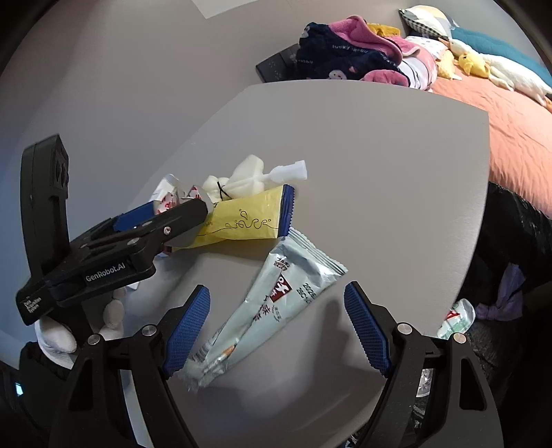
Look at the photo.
the yellow packet at 245,221 → the pale blue wrapper at 283,300 length	2.5 in
camera depth of the pale blue wrapper at 283,300	5.1 in
the yellow packet at 245,221 range from camera	6.0 in
the surface at 257,324 range from camera	5.0 in
